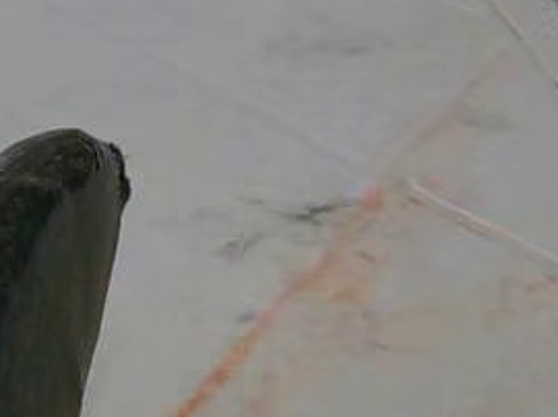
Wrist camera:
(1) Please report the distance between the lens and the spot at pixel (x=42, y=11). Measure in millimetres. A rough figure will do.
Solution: The distance between the lens and the spot at pixel (x=42, y=11) is 312 millimetres.
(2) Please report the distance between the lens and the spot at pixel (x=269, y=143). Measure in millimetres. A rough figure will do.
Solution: The distance between the lens and the spot at pixel (x=269, y=143) is 247 millimetres.
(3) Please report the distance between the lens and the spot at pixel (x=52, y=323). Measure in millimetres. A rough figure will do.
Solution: The distance between the lens and the spot at pixel (x=52, y=323) is 76 millimetres.
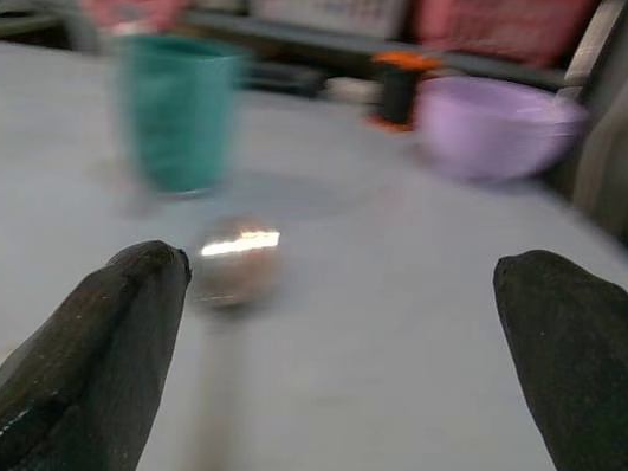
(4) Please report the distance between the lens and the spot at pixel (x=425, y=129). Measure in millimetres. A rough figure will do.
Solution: The distance between the lens and the spot at pixel (x=425, y=129) is 490 millimetres.
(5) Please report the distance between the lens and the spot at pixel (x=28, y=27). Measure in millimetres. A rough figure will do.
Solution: The distance between the lens and the spot at pixel (x=28, y=27) is 838 millimetres.
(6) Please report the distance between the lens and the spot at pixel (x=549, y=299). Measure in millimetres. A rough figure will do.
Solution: The distance between the lens and the spot at pixel (x=549, y=299) is 80 millimetres.
